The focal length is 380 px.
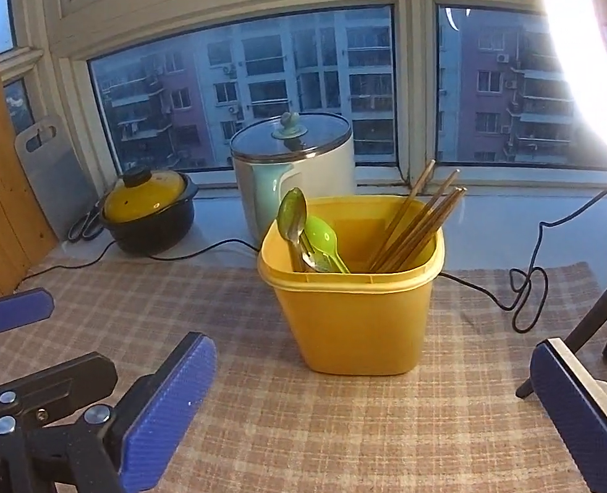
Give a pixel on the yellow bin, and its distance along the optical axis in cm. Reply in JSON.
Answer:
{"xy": [358, 312], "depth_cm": 28.4}

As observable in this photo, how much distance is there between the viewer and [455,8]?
459mm

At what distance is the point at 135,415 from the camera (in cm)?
6.9

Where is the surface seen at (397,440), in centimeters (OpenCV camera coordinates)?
(7.5, 16.9, 29.1)

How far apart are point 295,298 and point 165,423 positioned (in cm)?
21.3

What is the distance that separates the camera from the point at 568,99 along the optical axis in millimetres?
496

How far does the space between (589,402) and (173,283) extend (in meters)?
0.52

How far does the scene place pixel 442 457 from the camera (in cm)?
26.7

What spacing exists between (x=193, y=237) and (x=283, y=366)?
0.31 metres

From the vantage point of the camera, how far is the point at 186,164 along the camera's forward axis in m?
0.76

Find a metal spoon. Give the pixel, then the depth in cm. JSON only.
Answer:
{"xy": [292, 219], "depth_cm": 34.4}

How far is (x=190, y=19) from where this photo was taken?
1.735ft

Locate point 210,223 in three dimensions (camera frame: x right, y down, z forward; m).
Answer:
(-0.158, -0.037, 0.632)

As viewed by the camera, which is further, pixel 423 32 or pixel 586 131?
pixel 586 131

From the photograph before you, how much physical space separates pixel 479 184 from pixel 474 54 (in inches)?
8.76

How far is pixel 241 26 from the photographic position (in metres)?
0.56

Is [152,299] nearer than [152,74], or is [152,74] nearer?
[152,299]

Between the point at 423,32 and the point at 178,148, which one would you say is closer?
the point at 423,32

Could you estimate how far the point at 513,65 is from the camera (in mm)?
493
